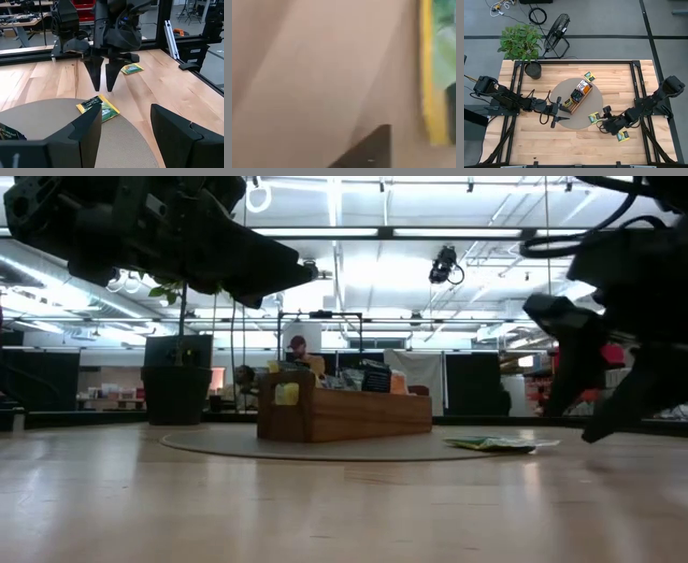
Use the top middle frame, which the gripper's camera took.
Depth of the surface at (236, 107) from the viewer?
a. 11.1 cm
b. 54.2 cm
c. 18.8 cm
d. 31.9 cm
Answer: a
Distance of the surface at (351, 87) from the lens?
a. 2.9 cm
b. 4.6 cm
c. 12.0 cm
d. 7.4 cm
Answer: c
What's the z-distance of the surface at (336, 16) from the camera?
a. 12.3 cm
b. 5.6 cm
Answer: a
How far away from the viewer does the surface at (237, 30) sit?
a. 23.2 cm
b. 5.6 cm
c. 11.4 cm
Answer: c
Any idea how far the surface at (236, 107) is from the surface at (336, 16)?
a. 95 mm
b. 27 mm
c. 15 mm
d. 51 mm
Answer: d
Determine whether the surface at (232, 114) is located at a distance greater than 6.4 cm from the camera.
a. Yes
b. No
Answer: a
